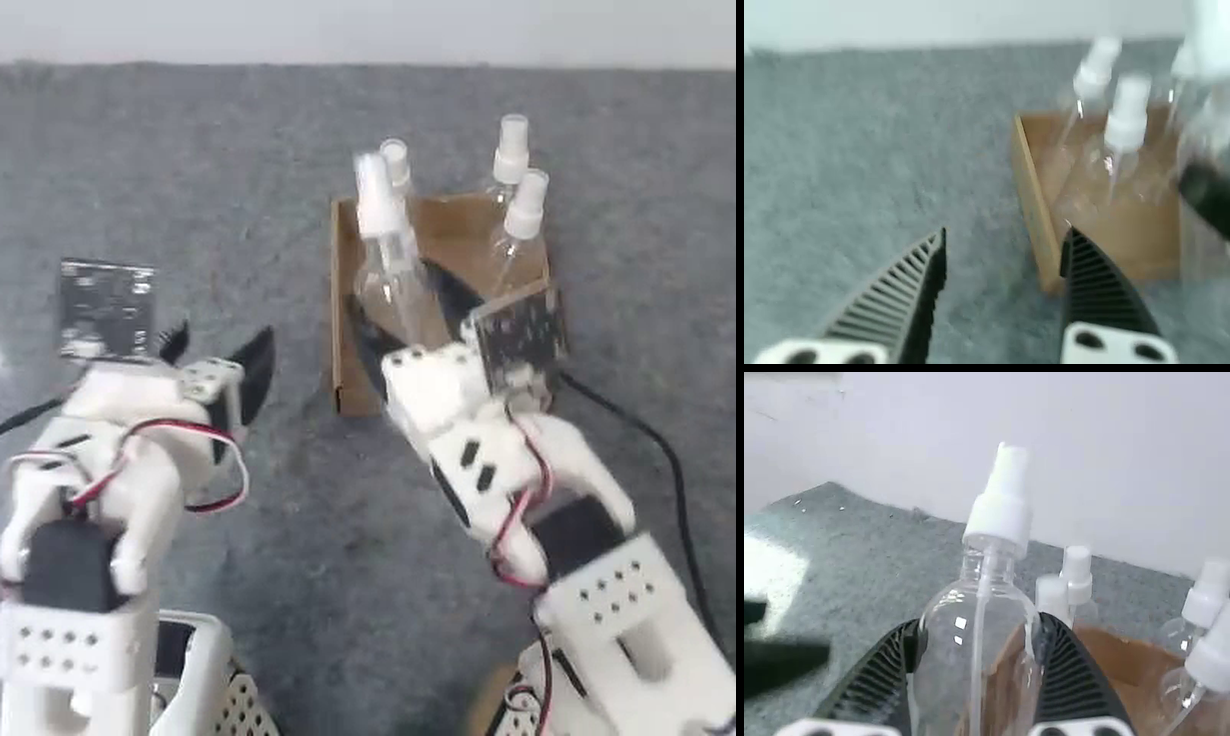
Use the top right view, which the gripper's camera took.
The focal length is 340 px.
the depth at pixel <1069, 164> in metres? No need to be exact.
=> 0.31
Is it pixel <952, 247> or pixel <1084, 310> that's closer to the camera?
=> pixel <1084, 310>
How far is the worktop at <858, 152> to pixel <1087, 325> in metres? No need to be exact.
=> 0.28
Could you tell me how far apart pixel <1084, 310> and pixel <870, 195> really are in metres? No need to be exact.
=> 0.24
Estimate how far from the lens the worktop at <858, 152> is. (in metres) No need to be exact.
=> 0.32
